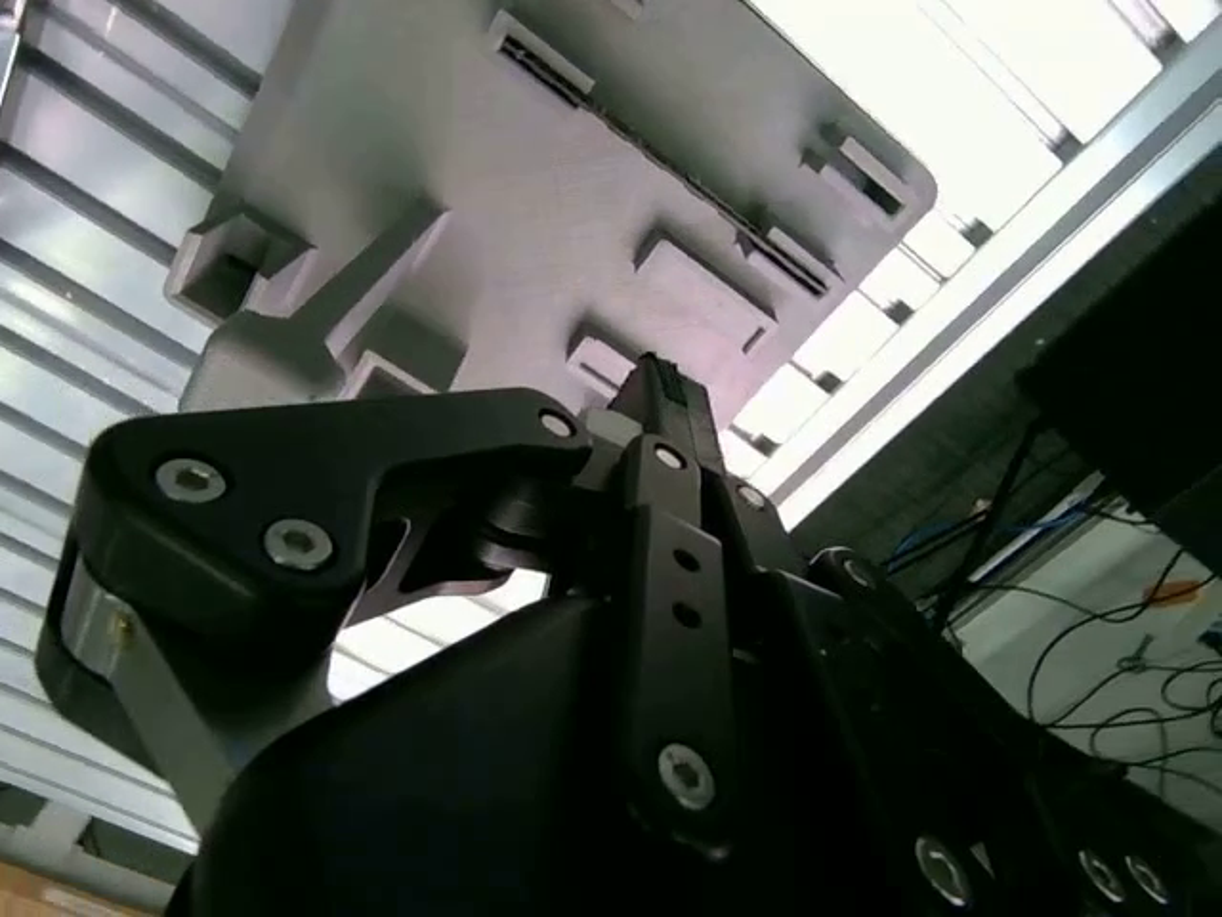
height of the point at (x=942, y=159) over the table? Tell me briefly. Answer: Its height is 0.000 m.
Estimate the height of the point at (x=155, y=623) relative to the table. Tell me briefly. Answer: Its height is 0.240 m.
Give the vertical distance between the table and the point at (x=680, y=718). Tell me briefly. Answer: It's 0.244 m up.
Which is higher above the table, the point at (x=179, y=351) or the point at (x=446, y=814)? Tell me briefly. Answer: It's the point at (x=446, y=814).
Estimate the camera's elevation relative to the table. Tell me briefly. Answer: It's 0.291 m up.
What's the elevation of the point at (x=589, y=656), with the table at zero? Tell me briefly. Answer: It's 0.234 m up.
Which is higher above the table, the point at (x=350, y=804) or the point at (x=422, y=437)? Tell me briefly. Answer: It's the point at (x=350, y=804).
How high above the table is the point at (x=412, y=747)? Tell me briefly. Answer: It's 0.252 m up.
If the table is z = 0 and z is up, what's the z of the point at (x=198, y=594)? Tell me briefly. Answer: It's 0.241 m up.
